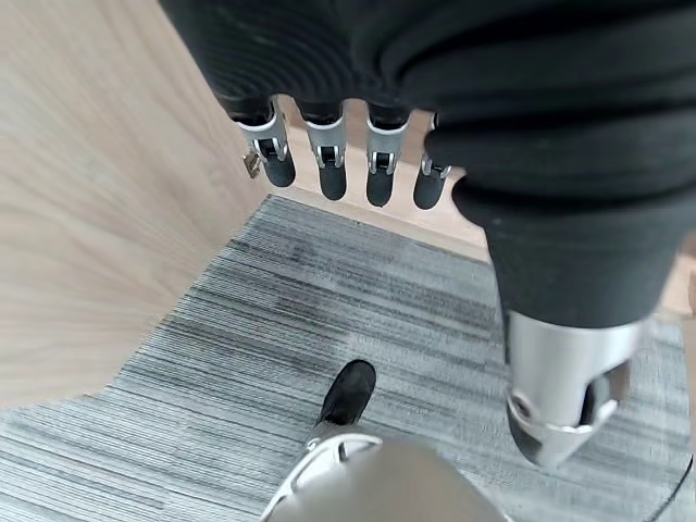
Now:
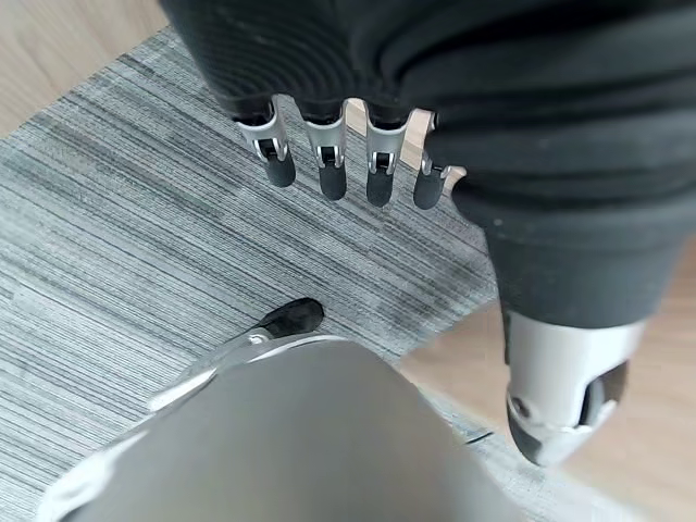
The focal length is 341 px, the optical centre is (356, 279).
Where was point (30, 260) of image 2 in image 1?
[173, 463]
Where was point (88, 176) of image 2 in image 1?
[211, 362]
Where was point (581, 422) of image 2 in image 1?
on the gripper
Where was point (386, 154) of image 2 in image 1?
on the gripper
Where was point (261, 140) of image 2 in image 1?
on the gripper
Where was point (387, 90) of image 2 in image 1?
on the gripper
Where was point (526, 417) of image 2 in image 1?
on the gripper
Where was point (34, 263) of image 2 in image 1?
[177, 465]
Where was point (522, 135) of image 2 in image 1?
on the gripper
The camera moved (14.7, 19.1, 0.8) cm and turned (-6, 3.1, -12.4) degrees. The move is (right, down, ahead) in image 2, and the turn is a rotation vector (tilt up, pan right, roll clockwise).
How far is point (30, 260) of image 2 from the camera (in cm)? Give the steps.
Match in image 1: (173, 463)
Lens distortion: small
With the camera's turn undone = (173, 463) rotated by (6, -3.1, 12.4) degrees = (126, 381)
Parallax in y = 381 − 260 = 121 px
Pixels from centre = 381 − 279 = 102 px
Depth = (focal length × move down − pixels from centre × move ahead) ÷ parallax = (341 × 19.1 − 102 × 0.8) ÷ 121 = (6513.1 − 81.6) ÷ 121 = 6431.5 ÷ 121 = 53.2 cm
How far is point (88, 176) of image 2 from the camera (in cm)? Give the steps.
Match in image 1: (211, 362)
Lens distortion: small
With the camera's turn undone = (211, 362) rotated by (6, -3.1, 12.4) degrees = (180, 292)
Parallax in y = 292 − 176 = 116 px
Pixels from centre = 292 − 279 = 13 px
Depth = (focal length × move down − pixels from centre × move ahead) ÷ parallax = (341 × 19.1 − 13 × 0.8) ÷ 116 = (6513.1 − 10.4) ÷ 116 = 6502.7 ÷ 116 = 56.1 cm
